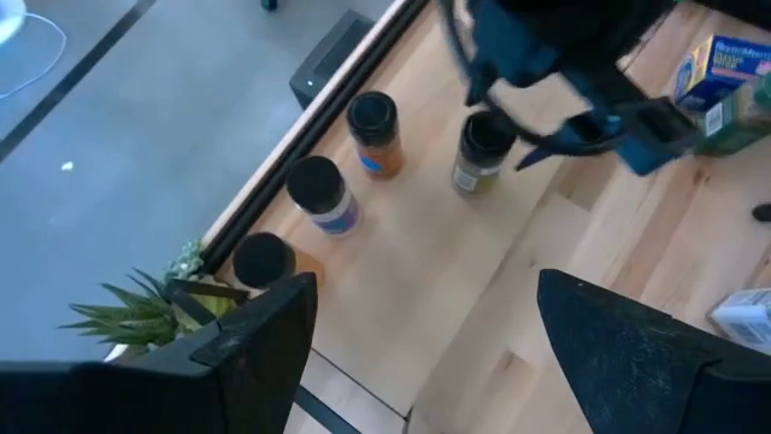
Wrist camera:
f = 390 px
In the real world, how wide is the black-capped spice jar @ (370, 115)?
around 0.038 metres
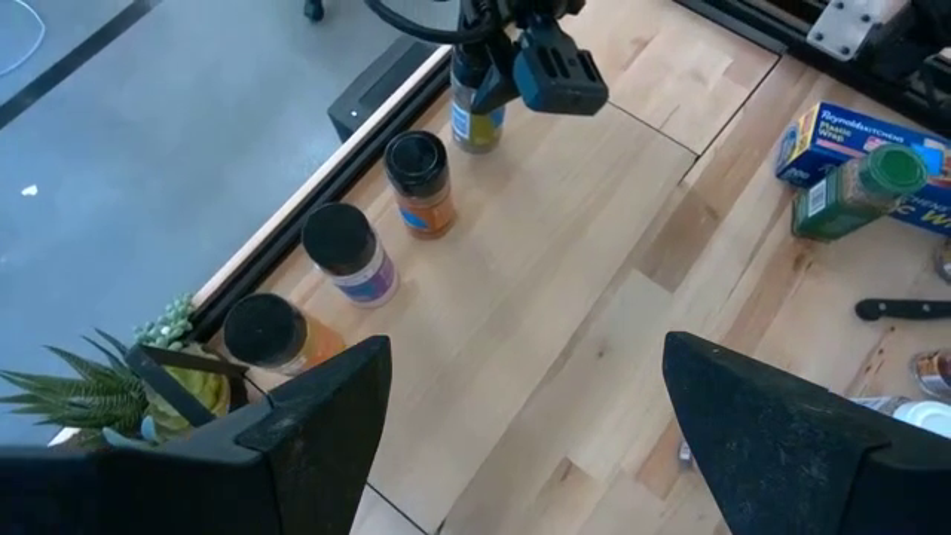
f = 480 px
In the real world, how wide is the orange-labelled jar @ (413, 161)?
around 0.038 metres
